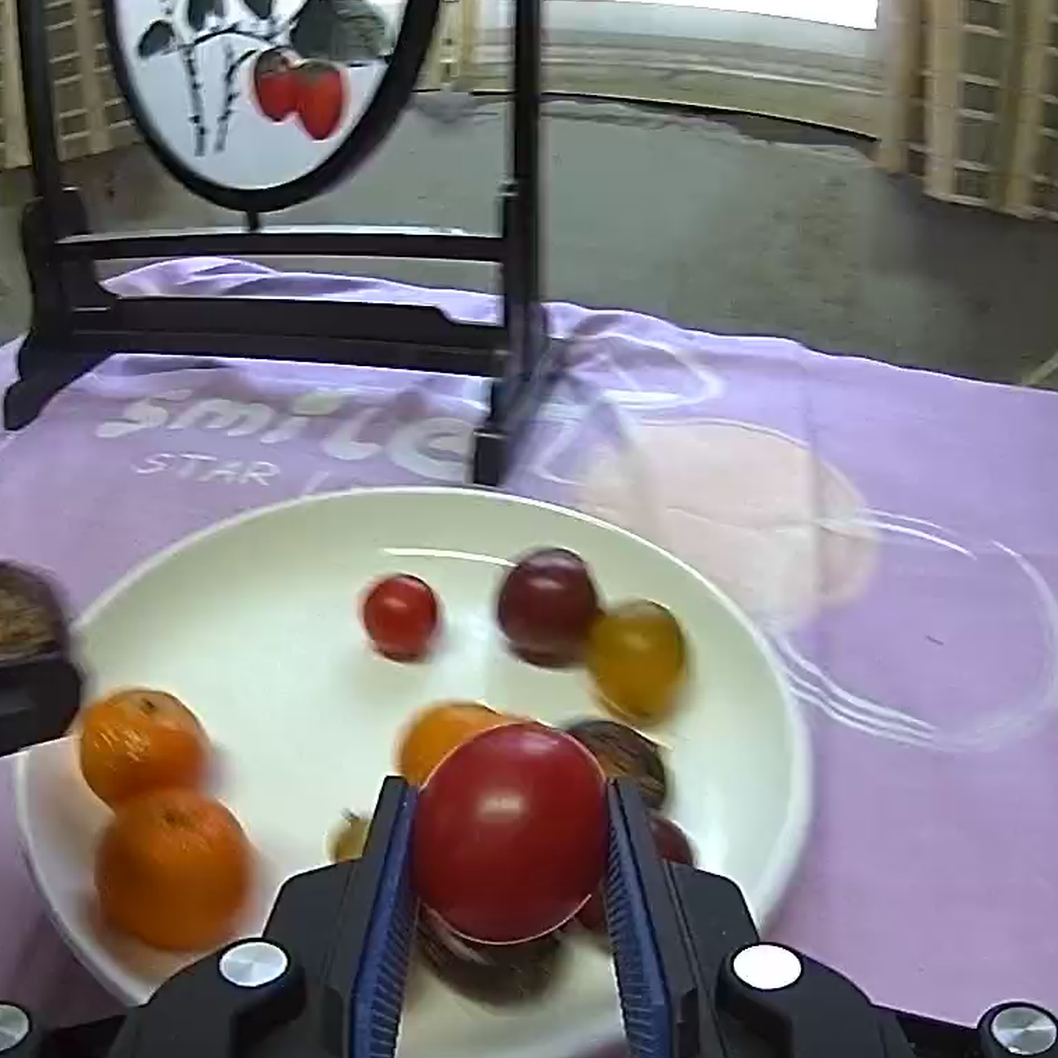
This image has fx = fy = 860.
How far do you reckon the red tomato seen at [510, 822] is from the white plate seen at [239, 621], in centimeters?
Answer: 25.1
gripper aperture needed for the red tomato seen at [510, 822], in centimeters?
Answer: 2.5
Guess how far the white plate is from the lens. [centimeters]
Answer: 33.2
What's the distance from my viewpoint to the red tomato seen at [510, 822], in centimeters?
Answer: 10.6
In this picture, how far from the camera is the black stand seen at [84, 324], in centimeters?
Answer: 54.2
